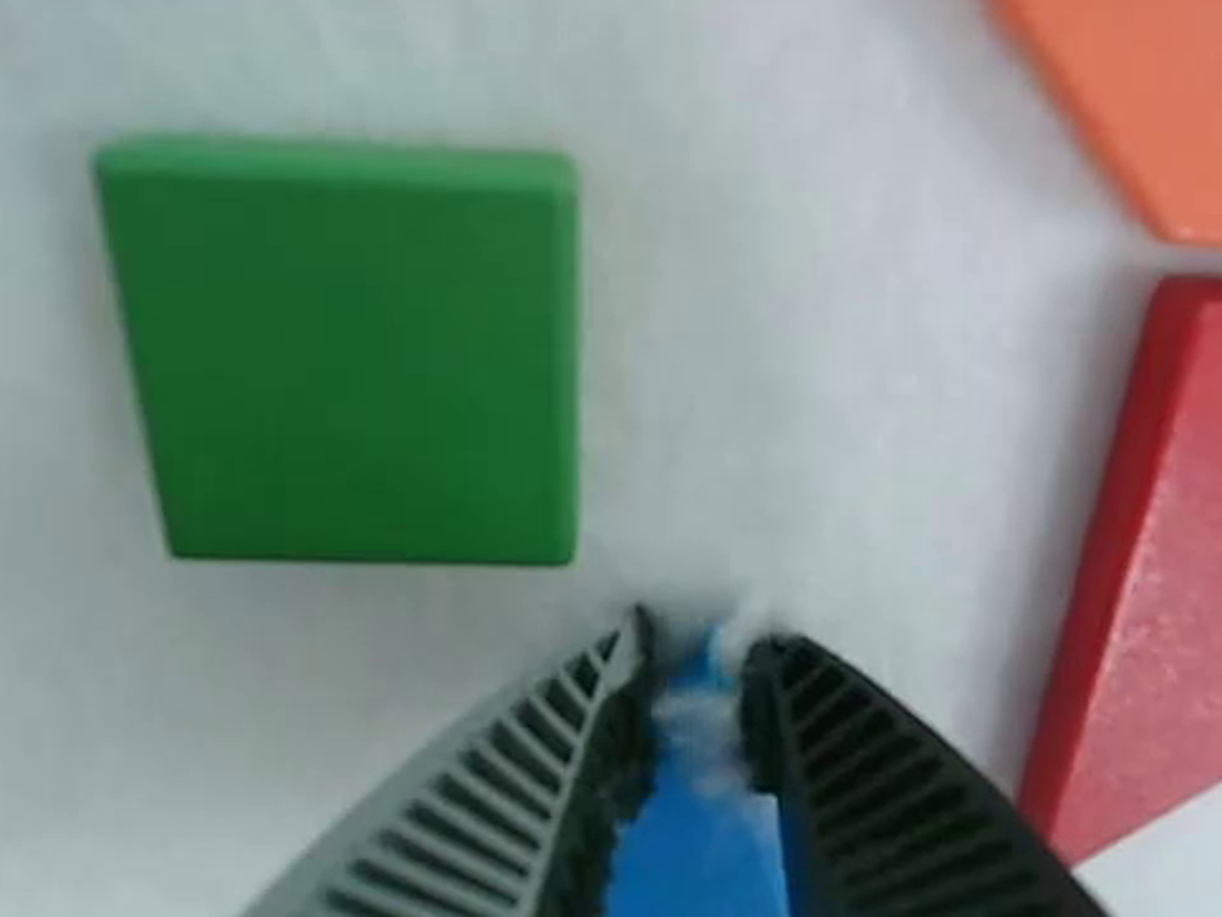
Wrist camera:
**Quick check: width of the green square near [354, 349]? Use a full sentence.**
The physical width of the green square near [354, 349] comes out to 3.8cm.

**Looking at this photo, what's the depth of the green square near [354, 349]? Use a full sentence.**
Looking through the camera, the green square near [354, 349] is about 9.8cm away.

